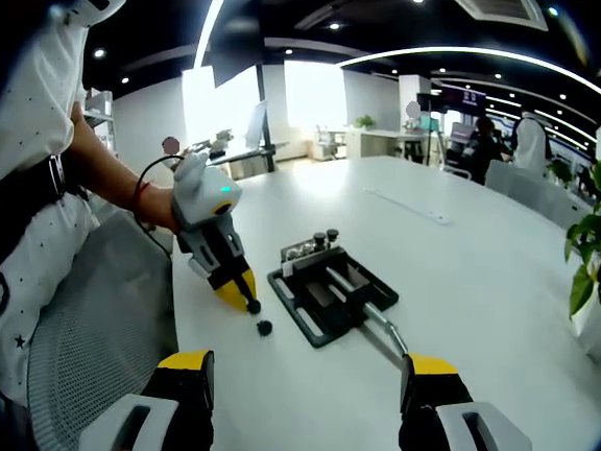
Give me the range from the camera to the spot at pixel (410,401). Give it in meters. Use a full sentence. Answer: Measured from the camera, the spot at pixel (410,401) is 0.083m away.
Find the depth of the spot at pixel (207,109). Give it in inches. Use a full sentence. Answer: The distance from the camera to the spot at pixel (207,109) is 139.3in.
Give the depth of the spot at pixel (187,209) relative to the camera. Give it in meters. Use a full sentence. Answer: The estimated depth of the spot at pixel (187,209) from the camera is 0.232m.
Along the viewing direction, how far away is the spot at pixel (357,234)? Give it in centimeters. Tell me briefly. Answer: The spot at pixel (357,234) sits 43.3cm from the camera.
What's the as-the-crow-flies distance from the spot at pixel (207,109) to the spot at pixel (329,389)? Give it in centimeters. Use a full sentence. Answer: The vector from the spot at pixel (207,109) to the spot at pixel (329,389) has a length of 450.2cm.
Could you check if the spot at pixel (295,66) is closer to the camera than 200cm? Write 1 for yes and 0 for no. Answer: 0
